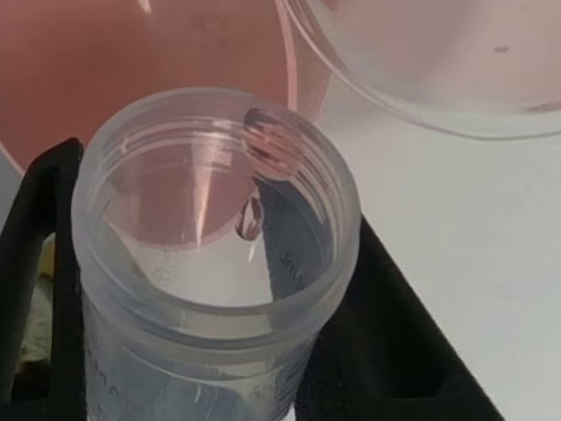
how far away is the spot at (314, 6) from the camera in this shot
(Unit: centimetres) 15.9
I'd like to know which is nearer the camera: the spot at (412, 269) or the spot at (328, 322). spot at (328, 322)
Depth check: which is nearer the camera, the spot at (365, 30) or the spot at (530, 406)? spot at (365, 30)
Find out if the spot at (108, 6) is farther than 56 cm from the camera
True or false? False.
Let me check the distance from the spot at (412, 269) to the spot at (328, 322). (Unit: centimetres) 22.7
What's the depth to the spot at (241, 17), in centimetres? 27.4
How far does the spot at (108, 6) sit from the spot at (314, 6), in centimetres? 16.0
